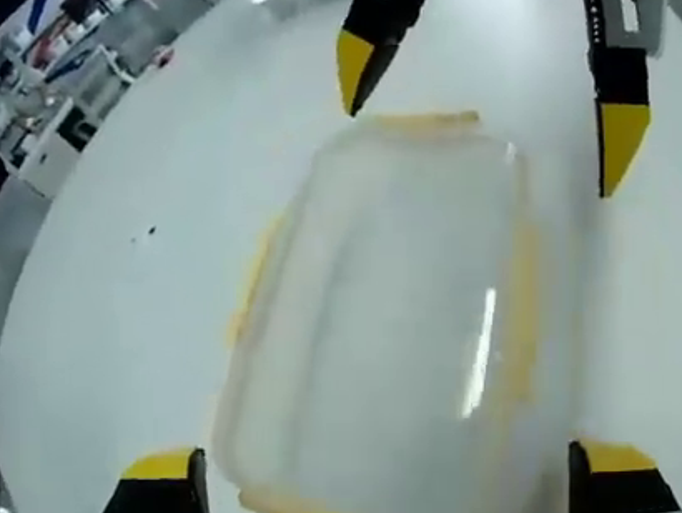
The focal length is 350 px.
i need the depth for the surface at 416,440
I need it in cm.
15.5cm
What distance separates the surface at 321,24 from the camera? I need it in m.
0.437m
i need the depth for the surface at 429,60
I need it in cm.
29.8cm
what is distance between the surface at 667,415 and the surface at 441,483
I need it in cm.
12.5cm
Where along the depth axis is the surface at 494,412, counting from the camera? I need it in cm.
14.7cm
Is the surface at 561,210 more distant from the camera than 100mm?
yep
